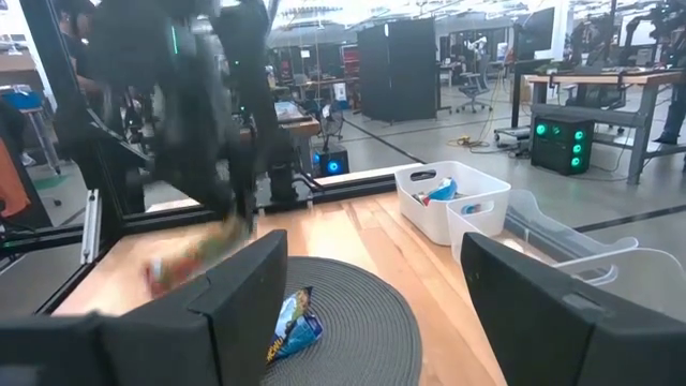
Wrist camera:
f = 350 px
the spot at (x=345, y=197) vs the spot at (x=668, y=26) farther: The spot at (x=668, y=26)
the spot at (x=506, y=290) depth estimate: 0.3 ft
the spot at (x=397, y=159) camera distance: 12.3 ft
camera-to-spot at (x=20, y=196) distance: 8.8 ft
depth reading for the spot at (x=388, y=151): 13.3 ft
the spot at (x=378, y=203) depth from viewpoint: 2.5 ft
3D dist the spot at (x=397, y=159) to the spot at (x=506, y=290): 12.2 ft
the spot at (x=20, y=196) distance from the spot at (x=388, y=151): 11.1 ft
